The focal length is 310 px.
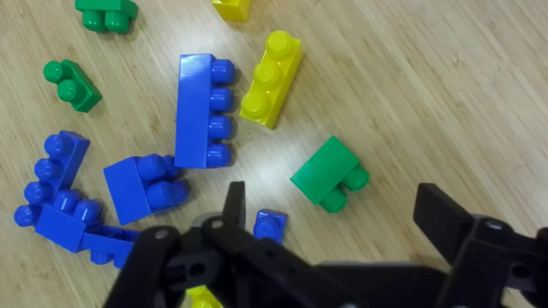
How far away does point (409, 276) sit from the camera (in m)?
0.09

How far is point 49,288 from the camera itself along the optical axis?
41.7cm

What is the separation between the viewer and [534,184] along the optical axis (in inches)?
12.31

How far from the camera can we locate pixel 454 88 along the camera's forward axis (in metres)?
0.33

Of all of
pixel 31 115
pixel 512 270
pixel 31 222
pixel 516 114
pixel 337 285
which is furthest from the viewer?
pixel 31 115

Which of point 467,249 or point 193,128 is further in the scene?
point 193,128

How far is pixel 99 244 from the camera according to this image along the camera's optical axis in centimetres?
36.8

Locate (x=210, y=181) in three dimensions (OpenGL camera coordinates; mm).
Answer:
(-76, -31, -379)

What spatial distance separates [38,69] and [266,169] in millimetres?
337

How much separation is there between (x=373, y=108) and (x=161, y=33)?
26.9 cm

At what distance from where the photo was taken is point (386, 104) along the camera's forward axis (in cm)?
33.9

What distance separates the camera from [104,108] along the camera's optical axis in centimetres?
40.4

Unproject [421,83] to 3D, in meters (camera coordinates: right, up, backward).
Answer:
(0.155, 0.076, -0.332)

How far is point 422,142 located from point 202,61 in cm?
25.1

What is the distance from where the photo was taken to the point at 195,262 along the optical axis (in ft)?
0.37

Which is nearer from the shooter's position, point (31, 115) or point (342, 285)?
point (342, 285)

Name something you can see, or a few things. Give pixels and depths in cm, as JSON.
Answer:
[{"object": "blue brick", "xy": [269, 226], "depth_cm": 32.3}, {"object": "yellow brick", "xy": [272, 79], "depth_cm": 30.8}, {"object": "tabletop", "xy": [428, 85], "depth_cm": 33.0}]

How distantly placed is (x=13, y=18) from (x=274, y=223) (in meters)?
0.45
